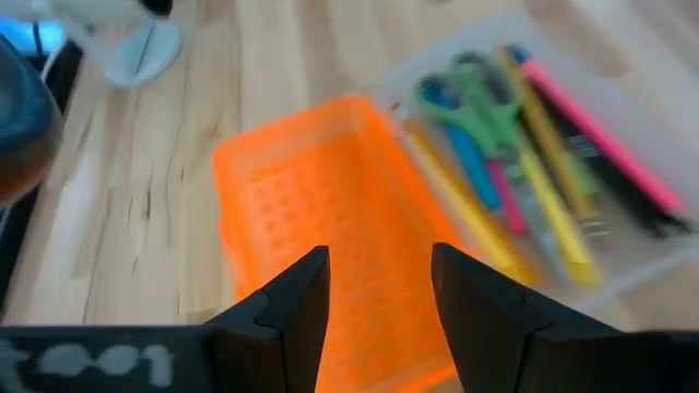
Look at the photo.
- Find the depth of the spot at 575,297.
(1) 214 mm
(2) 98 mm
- 1
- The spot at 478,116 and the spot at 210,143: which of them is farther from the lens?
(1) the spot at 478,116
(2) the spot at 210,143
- 2
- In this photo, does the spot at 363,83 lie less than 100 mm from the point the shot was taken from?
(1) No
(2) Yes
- 1
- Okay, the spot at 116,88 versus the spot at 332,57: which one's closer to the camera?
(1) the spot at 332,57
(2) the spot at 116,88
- 1
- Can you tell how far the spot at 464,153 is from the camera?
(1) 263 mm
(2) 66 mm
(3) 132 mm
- 1
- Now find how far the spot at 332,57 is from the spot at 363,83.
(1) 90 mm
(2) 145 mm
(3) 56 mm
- 3
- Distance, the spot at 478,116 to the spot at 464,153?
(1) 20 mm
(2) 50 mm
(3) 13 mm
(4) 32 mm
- 4
